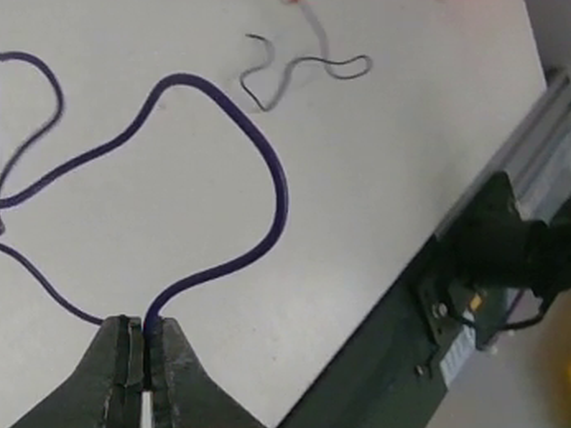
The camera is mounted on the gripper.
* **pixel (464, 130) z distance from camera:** 705 millimetres
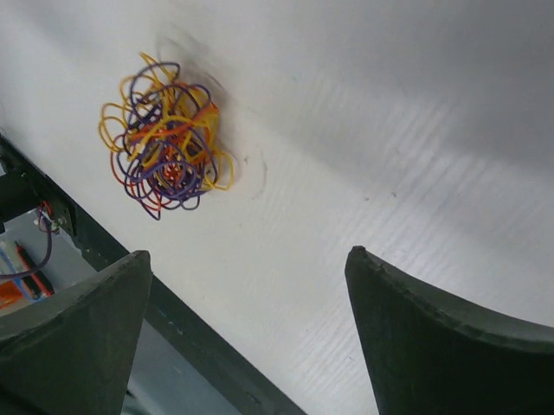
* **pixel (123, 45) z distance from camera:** 278 millimetres
